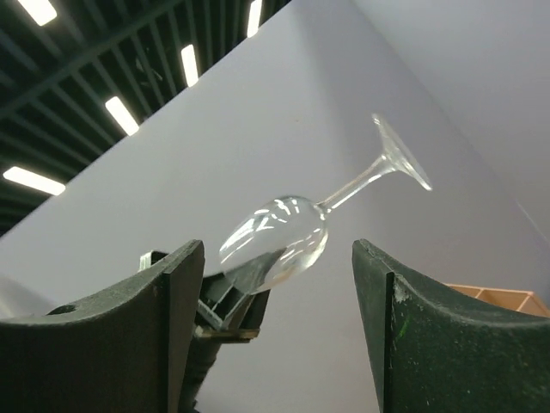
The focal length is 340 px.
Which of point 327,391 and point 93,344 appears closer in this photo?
point 93,344

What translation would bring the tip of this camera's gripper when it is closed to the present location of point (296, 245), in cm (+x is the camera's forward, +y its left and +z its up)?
(12.8, -1.4, -1.2)

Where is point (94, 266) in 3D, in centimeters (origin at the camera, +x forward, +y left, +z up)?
(69.6, 38.8, -11.4)

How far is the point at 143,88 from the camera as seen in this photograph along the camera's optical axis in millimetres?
2901

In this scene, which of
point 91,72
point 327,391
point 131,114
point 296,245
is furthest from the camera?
point 131,114

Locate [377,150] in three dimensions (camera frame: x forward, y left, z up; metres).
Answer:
(0.772, -0.222, 0.140)

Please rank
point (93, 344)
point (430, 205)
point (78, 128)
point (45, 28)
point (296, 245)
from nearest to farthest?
point (93, 344) → point (296, 245) → point (430, 205) → point (45, 28) → point (78, 128)

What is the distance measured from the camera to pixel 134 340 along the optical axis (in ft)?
0.261

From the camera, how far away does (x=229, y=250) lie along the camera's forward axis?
0.305 metres

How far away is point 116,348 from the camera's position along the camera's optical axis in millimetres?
71

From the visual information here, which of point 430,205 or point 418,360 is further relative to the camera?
point 430,205

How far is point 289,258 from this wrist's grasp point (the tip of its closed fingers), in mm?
133

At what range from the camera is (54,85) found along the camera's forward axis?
2.107 meters

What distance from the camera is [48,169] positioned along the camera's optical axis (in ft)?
9.328

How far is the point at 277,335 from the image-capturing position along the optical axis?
71.7 centimetres

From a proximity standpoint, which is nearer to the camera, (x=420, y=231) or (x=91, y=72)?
(x=420, y=231)

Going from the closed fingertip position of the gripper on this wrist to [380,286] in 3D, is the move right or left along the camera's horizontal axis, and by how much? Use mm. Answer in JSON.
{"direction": "right", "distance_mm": 33}

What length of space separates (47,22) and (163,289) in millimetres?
2255

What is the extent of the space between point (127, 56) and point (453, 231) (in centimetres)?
252.4

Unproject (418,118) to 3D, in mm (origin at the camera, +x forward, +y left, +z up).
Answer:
(786, -324, 217)

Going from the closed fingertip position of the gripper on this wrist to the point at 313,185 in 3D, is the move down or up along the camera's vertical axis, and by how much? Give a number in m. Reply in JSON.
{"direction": "up", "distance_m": 0.073}

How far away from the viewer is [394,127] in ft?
2.555

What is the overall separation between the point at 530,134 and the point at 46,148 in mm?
3070

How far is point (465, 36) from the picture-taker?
626 mm

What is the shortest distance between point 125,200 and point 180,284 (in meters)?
0.668

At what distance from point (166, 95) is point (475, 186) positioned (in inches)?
120.50

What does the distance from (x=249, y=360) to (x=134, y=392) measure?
0.684 meters
